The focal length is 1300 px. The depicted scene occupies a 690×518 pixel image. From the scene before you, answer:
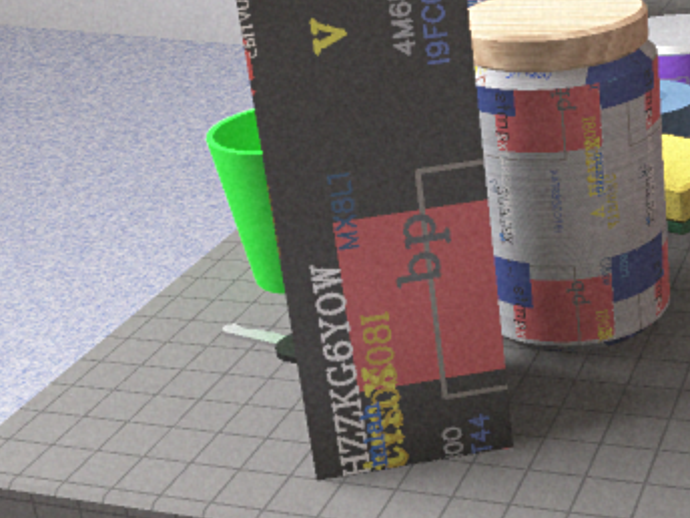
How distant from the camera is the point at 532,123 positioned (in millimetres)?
492

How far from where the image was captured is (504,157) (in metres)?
0.505

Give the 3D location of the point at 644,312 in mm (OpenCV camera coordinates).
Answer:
(123, 22, 530)

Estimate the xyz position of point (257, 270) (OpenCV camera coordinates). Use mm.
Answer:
(-41, 5, 628)

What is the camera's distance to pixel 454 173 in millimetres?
433

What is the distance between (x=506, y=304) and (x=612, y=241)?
0.174 feet

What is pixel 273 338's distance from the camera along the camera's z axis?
57.9 cm

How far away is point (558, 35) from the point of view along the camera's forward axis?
0.479 metres

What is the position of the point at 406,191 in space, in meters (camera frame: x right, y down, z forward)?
(0.020, -0.022, 0.435)

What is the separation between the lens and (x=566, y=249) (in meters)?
0.511

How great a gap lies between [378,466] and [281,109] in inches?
5.47

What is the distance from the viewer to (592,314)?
1.712 ft

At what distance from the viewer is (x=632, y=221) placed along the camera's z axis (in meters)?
0.512

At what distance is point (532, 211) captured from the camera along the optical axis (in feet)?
1.666

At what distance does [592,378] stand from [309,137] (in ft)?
0.544
